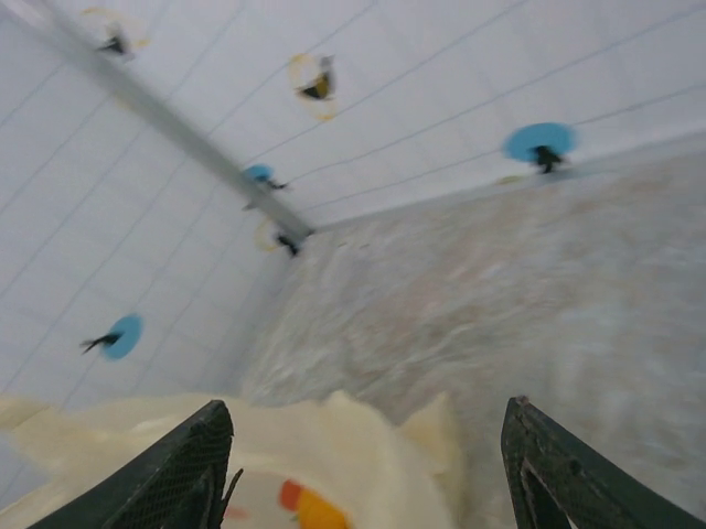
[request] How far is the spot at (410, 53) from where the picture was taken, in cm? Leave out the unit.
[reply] 50.2
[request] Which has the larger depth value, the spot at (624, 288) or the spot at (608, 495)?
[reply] spot at (624, 288)
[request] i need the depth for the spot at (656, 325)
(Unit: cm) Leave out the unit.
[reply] 34.3
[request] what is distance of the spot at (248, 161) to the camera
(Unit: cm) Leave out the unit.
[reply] 85.7
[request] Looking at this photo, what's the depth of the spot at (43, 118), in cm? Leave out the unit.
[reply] 69.9
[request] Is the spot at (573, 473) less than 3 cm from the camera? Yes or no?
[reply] No
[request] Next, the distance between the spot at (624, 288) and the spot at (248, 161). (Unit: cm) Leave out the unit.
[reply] 69.7
